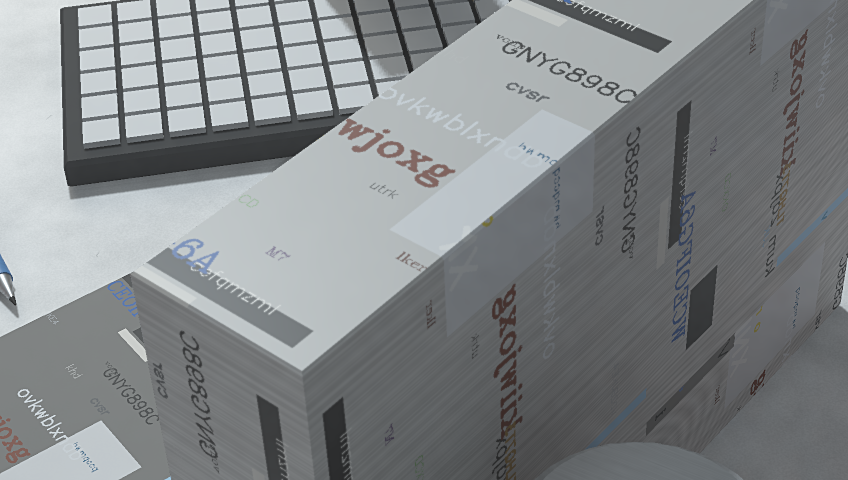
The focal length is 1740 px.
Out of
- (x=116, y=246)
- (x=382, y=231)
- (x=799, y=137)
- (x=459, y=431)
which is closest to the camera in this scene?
(x=382, y=231)

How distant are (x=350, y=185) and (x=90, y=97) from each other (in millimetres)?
364

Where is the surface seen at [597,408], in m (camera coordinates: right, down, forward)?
(0.054, 0.053, 0.545)

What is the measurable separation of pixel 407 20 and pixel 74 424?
28.6 cm

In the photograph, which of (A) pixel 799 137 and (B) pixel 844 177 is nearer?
(A) pixel 799 137

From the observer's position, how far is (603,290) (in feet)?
1.686

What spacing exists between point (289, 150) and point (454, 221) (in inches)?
13.42

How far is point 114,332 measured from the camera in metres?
0.672

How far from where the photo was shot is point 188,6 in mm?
847

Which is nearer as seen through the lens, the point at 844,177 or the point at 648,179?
the point at 648,179

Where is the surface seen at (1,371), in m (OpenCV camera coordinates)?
(-0.160, 0.050, 0.658)

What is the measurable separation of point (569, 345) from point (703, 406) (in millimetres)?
125

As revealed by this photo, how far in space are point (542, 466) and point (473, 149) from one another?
4.56 inches

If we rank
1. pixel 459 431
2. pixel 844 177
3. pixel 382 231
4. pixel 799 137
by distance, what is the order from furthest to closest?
pixel 844 177 > pixel 799 137 > pixel 459 431 > pixel 382 231

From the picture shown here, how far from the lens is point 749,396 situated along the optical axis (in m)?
0.652

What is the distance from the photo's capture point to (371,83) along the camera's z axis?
0.797 meters

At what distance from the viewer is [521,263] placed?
46.7 cm

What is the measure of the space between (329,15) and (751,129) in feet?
1.080

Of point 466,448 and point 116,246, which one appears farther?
point 116,246

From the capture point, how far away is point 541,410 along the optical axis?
1.686ft

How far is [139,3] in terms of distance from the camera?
850 mm

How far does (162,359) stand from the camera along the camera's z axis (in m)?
0.448

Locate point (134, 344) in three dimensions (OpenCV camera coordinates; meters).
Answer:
(-0.111, 0.040, 0.666)
